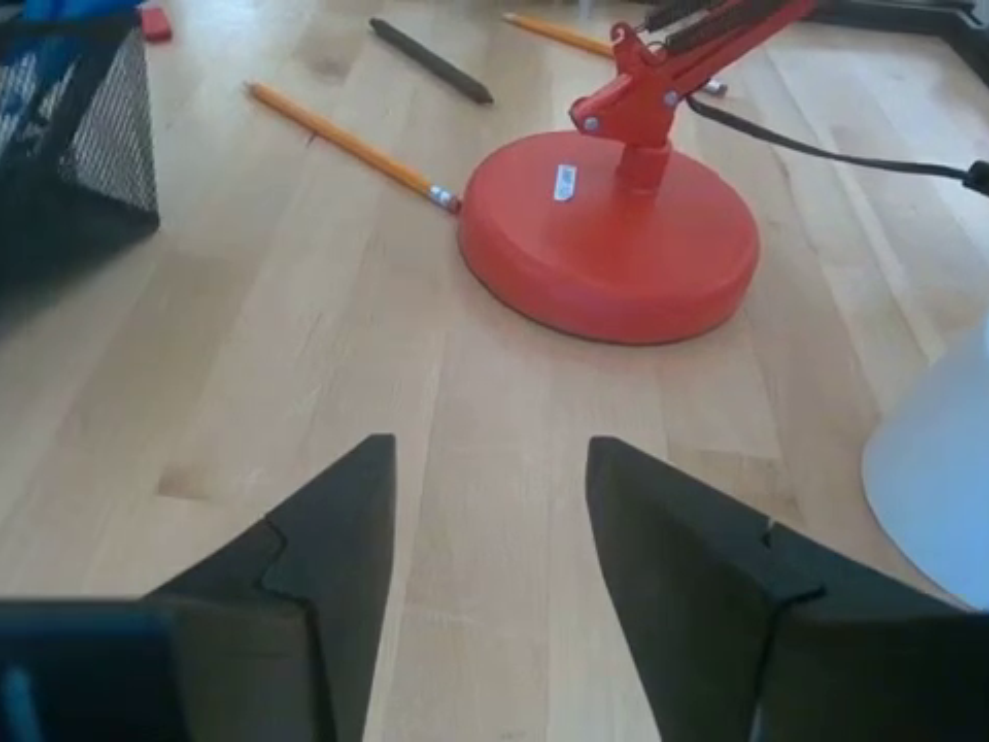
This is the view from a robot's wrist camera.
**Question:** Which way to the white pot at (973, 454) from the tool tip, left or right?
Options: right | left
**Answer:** right

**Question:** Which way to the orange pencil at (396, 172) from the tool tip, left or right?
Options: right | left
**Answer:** left

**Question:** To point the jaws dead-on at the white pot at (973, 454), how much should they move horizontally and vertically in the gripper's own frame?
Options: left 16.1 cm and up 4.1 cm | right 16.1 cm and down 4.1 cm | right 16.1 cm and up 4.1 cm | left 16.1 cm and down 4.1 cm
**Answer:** right 16.1 cm and down 4.1 cm

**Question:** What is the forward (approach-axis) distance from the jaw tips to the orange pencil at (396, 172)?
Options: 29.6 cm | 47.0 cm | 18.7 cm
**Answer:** 29.6 cm

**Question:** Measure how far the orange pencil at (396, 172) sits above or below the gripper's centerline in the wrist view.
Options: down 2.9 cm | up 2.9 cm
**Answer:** up 2.9 cm

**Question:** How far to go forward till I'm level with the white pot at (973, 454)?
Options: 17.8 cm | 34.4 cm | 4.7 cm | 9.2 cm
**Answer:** 9.2 cm

